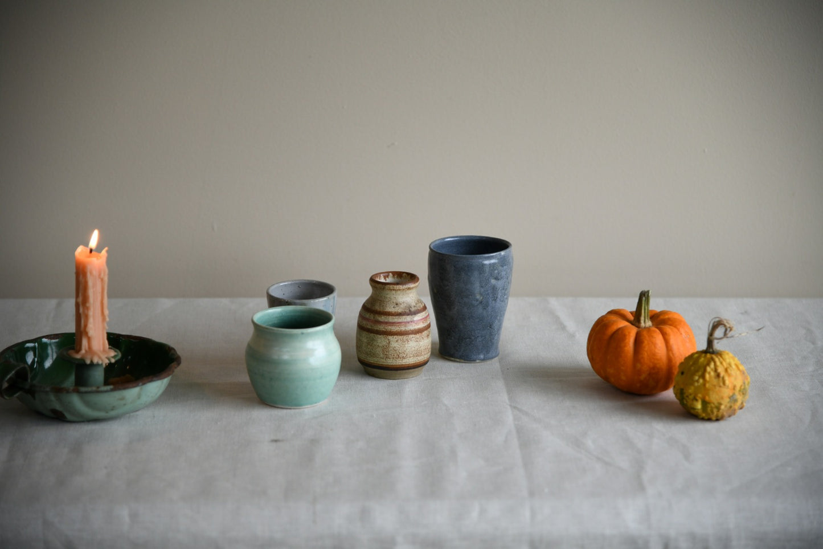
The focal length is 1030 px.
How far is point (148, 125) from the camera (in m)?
1.205
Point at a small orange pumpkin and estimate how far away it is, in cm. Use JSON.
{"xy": [639, 347], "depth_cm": 88.1}
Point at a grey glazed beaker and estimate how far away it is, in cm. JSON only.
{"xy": [470, 295], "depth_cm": 94.3}
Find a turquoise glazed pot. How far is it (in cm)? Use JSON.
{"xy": [293, 356], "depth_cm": 84.8}
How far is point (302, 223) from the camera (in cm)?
125.7
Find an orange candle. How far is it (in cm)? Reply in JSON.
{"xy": [90, 305], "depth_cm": 81.1}
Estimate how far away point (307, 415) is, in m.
0.864
